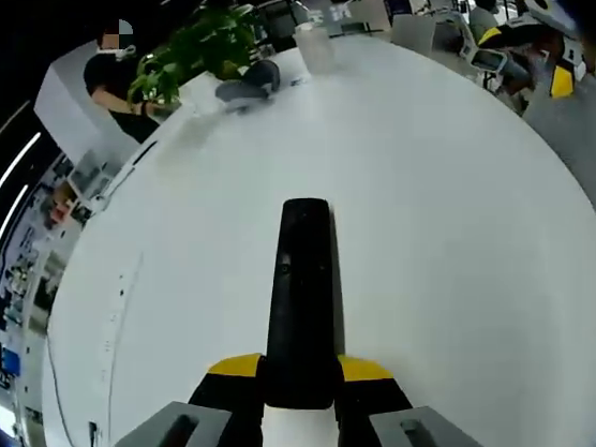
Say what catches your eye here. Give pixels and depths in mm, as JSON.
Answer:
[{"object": "white table", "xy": [451, 213], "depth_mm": 153}, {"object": "black remote control", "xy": [301, 288], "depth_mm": 127}]

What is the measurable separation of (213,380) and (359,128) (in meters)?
0.291

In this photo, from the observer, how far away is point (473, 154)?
18.2cm

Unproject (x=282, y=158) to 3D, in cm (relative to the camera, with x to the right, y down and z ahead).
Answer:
(-1.9, -8.1, 27.3)

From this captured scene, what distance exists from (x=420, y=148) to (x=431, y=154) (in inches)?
0.61

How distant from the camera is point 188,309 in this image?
0.590 ft

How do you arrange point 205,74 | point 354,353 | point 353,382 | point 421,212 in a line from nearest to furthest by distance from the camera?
1. point 353,382
2. point 354,353
3. point 421,212
4. point 205,74

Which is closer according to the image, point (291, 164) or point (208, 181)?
point (291, 164)

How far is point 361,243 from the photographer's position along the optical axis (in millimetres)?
166

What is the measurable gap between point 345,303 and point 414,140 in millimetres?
194

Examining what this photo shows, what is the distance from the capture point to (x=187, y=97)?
0.472 metres

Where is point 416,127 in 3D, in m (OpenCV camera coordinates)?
(0.145, -0.122, 0.235)

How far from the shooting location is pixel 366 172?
212 mm

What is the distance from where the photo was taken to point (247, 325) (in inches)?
6.07

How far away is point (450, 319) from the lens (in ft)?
0.359

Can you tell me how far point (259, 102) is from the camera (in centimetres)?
43.7

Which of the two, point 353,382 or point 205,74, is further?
point 205,74

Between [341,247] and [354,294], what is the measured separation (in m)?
0.039
